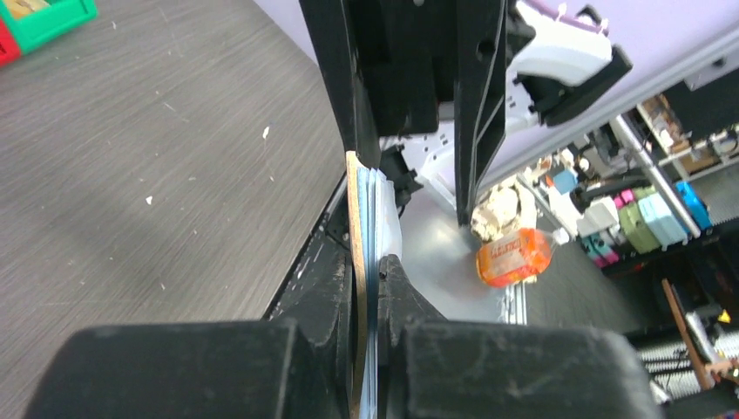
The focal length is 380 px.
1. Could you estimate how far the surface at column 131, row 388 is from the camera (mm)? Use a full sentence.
The depth of the surface at column 131, row 388 is 31 millimeters.
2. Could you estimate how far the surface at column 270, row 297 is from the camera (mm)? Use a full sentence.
The depth of the surface at column 270, row 297 is 492 millimeters.
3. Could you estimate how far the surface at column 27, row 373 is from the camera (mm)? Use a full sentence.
The depth of the surface at column 27, row 373 is 308 millimeters.
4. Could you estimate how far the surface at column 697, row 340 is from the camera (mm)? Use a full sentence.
The depth of the surface at column 697, row 340 is 2352 millimeters.
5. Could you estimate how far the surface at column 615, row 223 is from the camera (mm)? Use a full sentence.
The depth of the surface at column 615, row 223 is 4231 millimeters.
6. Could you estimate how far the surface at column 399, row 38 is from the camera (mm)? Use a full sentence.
The depth of the surface at column 399, row 38 is 194 millimeters.
